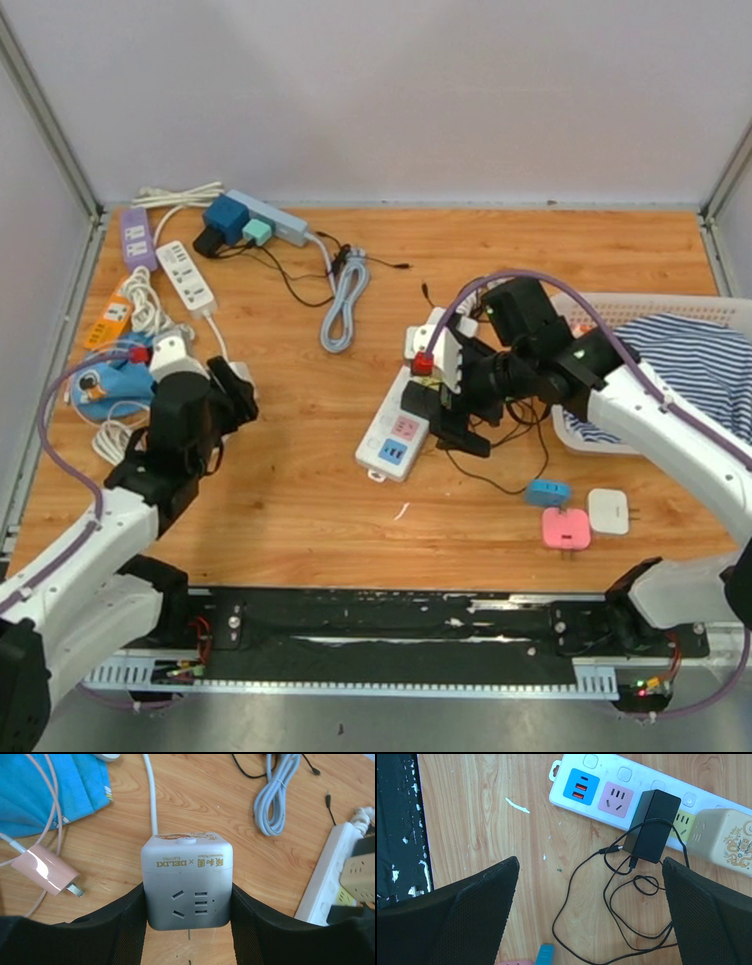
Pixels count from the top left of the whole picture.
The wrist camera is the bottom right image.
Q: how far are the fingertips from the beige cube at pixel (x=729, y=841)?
About 15.4 centimetres straight-line.
